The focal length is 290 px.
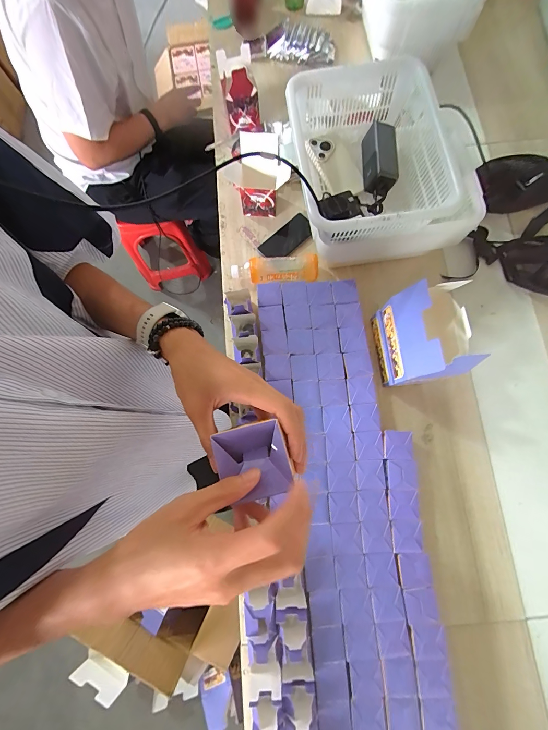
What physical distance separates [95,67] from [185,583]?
3.436 feet

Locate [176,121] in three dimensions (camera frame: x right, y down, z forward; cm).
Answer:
(-33.8, -84.3, 100.4)

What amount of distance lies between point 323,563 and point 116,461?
48.9 cm

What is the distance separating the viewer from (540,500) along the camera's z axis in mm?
661

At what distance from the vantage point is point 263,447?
0.252m

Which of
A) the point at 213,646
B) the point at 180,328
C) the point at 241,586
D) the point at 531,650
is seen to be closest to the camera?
the point at 241,586

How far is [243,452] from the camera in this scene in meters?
0.254

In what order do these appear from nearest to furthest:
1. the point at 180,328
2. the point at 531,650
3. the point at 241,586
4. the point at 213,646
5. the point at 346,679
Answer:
1. the point at 241,586
2. the point at 180,328
3. the point at 346,679
4. the point at 531,650
5. the point at 213,646

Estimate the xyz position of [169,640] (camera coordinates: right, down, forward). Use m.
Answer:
(-0.351, 0.928, 0.980)

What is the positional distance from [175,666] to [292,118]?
1493 mm

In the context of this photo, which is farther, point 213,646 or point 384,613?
point 213,646

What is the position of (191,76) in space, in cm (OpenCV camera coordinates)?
(-42.5, -149.1, 150.3)

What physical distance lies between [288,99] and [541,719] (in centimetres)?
133.5

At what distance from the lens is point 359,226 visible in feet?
1.682

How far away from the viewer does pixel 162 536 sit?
198 mm

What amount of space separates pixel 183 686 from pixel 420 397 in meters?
1.443

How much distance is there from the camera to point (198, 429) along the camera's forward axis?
0.260 meters

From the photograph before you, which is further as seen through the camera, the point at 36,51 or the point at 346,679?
the point at 36,51

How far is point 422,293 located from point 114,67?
37.52 inches

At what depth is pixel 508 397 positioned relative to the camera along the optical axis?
0.718m

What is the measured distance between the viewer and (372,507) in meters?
0.603

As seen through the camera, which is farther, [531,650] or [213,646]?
[213,646]

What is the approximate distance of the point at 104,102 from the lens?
0.743 metres
